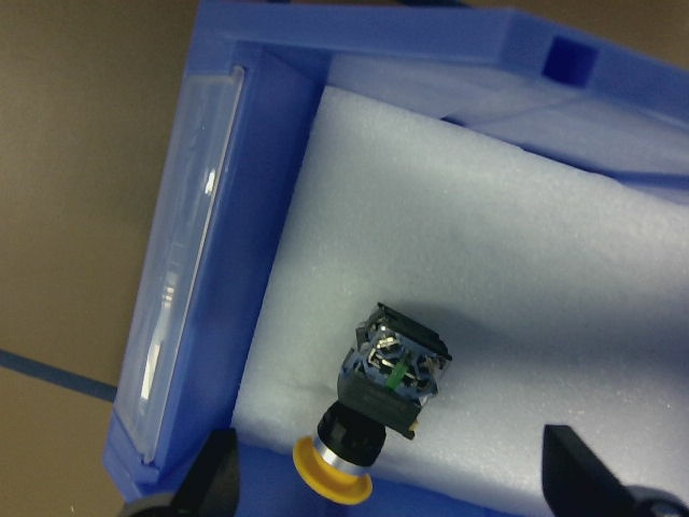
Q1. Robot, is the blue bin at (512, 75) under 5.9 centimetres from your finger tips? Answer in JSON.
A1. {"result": false}

